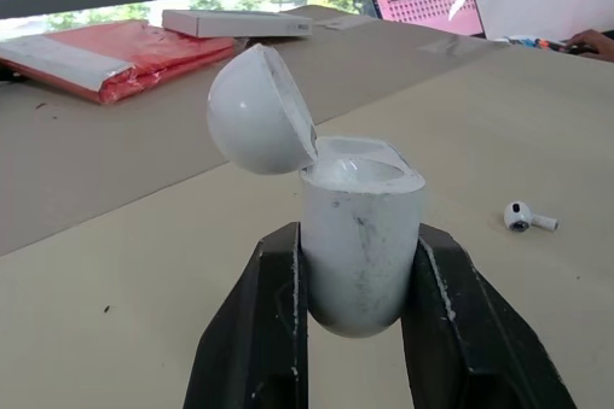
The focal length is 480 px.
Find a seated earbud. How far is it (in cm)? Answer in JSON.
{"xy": [520, 216], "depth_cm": 24.0}
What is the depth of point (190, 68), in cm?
50.1
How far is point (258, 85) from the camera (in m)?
0.075
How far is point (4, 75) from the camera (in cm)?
47.6
